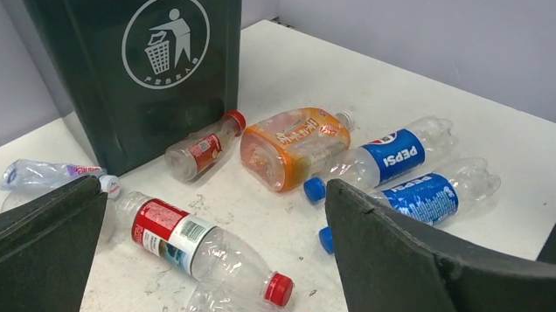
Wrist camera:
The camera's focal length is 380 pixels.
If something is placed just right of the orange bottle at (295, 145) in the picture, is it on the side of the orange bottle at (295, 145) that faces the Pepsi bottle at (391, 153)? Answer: yes
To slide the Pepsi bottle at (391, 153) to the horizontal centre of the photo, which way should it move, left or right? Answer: left
